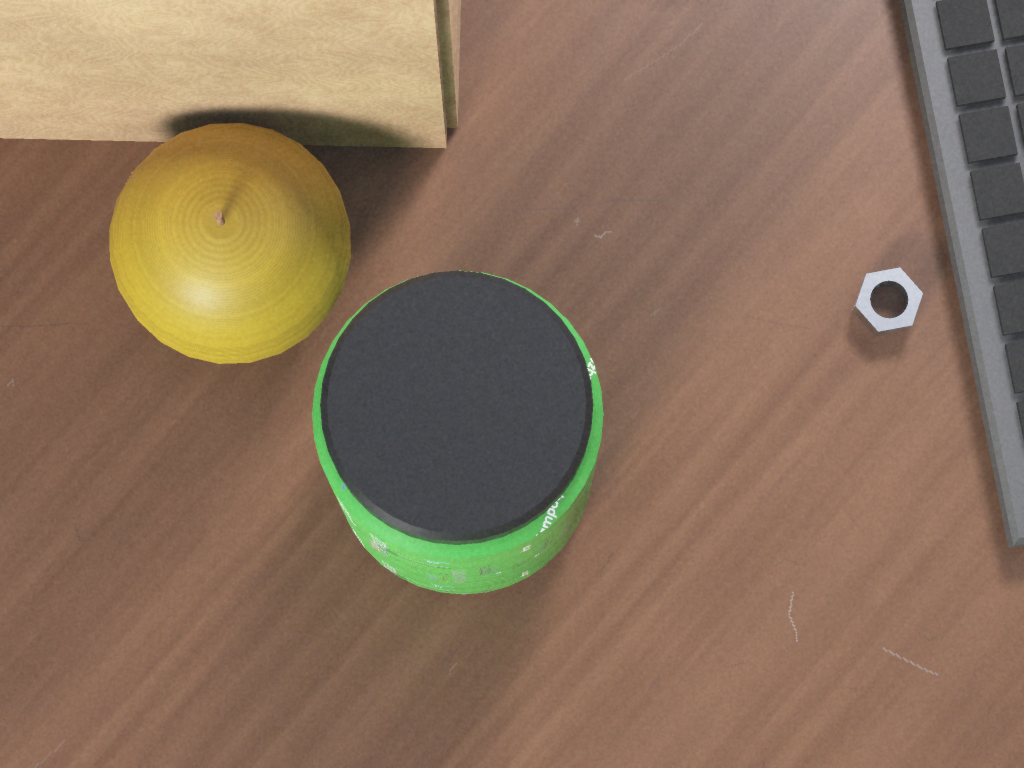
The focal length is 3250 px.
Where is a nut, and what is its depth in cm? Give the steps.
Pixel: (900, 285)
Edge pixels: (876, 335), (898, 268)
Span in the image = sqrt((898 - 876)^2 + (335 - 268)^2) = 71 px
Actual span: about 2.3 cm
Depth = focal length * actual span / span in the image = 3250 * 2.3 / 71 = 105.3 cm
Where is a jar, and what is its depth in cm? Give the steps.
Pixel: (459, 429)
Edge pixels: (334, 491), (594, 368)
Span in the image = sqrt((594 - 334)^2 + (491 - 368)^2) = 288 px
Actual span: about 8.1 cm
Depth = focal length * actual span / span in the image = 3250 * 8.1 / 288 = 91.4 cm
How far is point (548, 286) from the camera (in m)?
1.056
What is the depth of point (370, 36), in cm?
91.9
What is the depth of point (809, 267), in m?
1.056
